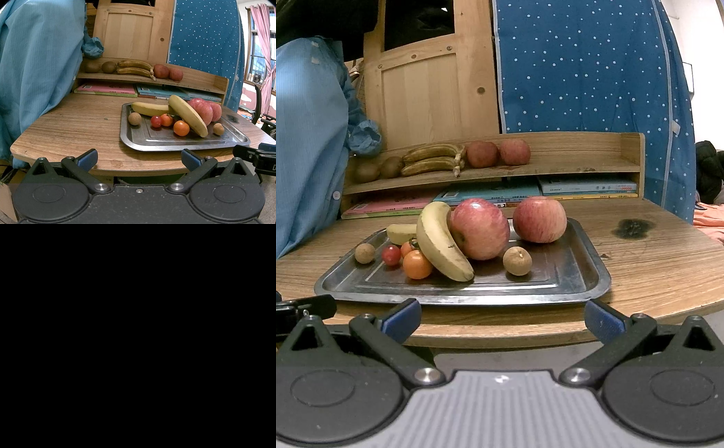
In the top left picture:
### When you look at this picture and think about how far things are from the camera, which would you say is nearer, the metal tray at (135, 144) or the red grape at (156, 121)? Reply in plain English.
Checking the metal tray at (135, 144) against the red grape at (156, 121), the one with less depth is the metal tray.

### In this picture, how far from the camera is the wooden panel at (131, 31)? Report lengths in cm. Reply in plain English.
The camera is separated from the wooden panel at (131, 31) by 48.0 cm.

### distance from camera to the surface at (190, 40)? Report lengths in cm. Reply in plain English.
The surface at (190, 40) sits 51.2 cm from the camera.

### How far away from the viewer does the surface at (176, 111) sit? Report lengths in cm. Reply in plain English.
In this image, the depth of the surface at (176, 111) is roughly 27.2 cm.

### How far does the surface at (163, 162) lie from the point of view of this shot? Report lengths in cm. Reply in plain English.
The surface at (163, 162) has a depth from the camera of 17.4 cm.

